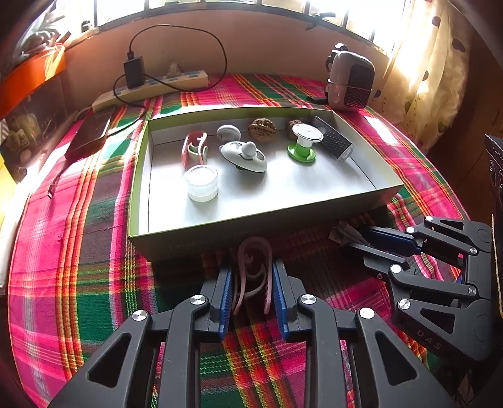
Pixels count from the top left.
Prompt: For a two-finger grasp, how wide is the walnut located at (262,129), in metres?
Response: Approximately 0.031m.

